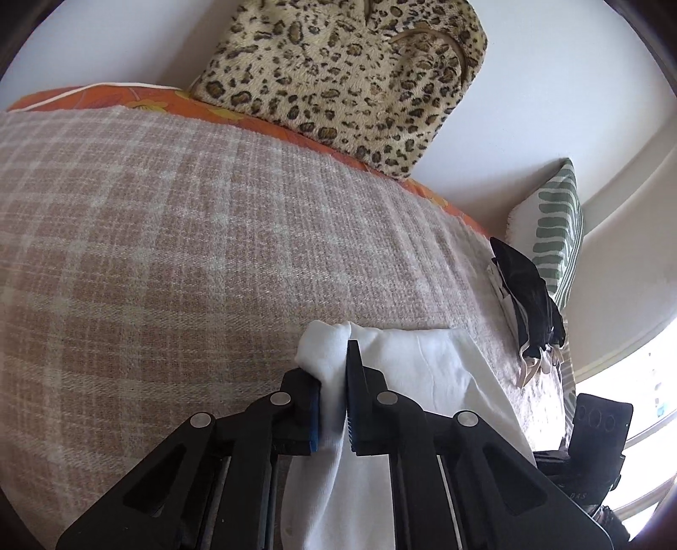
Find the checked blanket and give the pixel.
(169, 254)
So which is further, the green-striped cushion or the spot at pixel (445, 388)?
The green-striped cushion
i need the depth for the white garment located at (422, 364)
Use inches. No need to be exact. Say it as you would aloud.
Eight inches
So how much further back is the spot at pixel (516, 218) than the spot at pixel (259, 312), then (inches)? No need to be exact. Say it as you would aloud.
Twenty-one inches
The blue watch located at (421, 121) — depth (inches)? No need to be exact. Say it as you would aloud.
Not in this picture
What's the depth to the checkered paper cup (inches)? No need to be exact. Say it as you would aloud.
No checkered paper cup visible
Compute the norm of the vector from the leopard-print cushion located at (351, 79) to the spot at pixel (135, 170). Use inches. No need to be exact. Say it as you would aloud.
Eleven inches
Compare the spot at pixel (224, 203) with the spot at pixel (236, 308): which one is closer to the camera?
The spot at pixel (236, 308)
